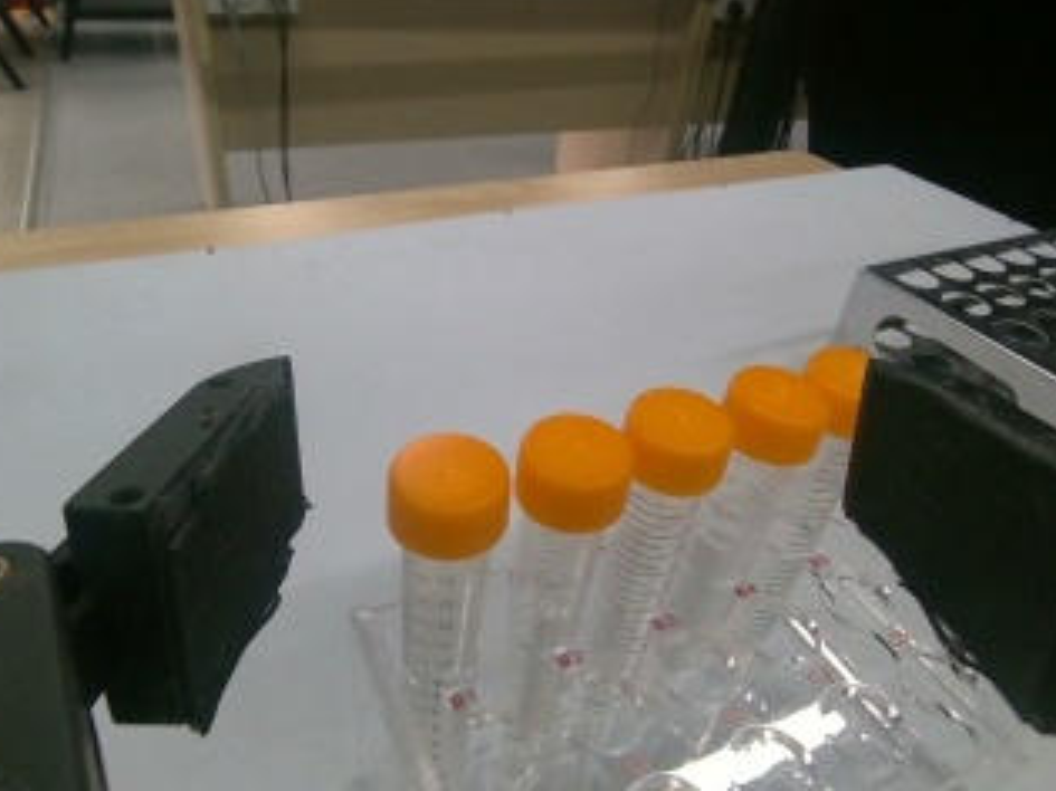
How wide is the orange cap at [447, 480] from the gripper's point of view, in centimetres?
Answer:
1.9 centimeters
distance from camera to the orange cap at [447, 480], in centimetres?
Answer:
11.9 centimeters
